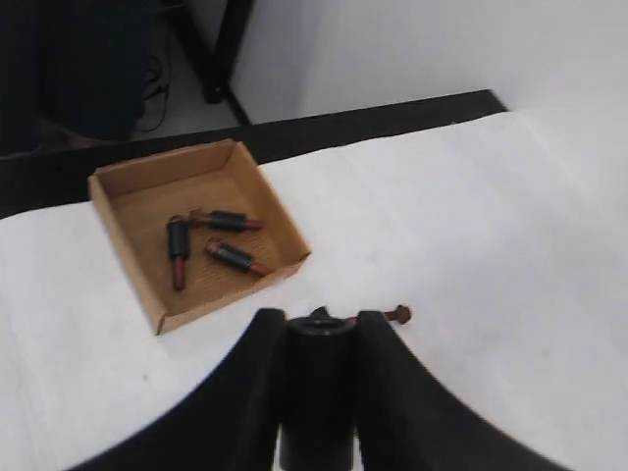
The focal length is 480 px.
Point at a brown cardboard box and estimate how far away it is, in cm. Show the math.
Pixel: (138, 193)
Edges: (166, 152), (236, 299)
Apparent span = sqrt((236 - 166)^2 + (299 - 152)^2) = 163 px
Real span ≈ 16.5 cm
Depth = focal length * real span / apparent span = 480 * 16.5 / 163 = 48.6 cm
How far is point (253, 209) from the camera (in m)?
0.536
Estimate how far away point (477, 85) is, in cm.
90.0
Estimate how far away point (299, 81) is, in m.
1.329
